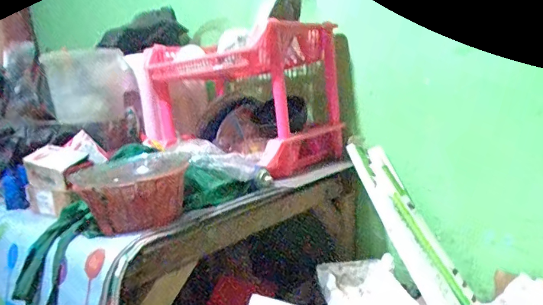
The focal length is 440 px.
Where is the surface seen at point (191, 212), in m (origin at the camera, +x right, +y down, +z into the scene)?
(-0.147, 0.111, 0.820)

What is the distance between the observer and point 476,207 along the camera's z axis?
3.357ft

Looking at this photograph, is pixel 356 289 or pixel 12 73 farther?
pixel 12 73

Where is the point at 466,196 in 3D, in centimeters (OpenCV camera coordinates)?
(45.7, 10.3, 103.4)

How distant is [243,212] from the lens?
2.939 feet

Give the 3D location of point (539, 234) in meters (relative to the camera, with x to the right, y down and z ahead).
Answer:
(0.581, 0.178, 0.960)

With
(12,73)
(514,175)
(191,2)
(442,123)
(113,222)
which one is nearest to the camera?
(113,222)

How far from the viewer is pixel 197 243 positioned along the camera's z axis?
2.584 ft

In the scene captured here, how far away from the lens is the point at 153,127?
125.4cm

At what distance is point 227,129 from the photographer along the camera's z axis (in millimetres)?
1179

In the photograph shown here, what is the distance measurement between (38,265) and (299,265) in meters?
0.563

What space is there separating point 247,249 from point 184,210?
0.606 ft

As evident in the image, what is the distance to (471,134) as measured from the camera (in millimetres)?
1037

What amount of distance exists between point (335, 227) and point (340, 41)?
1.561 feet

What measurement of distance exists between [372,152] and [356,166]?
0.057m

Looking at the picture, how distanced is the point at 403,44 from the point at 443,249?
512 millimetres

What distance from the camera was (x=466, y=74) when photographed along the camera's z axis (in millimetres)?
1042

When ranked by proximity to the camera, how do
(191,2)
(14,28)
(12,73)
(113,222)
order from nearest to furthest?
1. (113,222)
2. (191,2)
3. (12,73)
4. (14,28)

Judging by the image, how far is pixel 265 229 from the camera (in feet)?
3.155

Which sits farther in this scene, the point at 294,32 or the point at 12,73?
the point at 12,73

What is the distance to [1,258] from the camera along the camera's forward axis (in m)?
1.063

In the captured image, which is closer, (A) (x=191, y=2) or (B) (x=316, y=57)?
(B) (x=316, y=57)

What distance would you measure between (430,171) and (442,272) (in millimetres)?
239
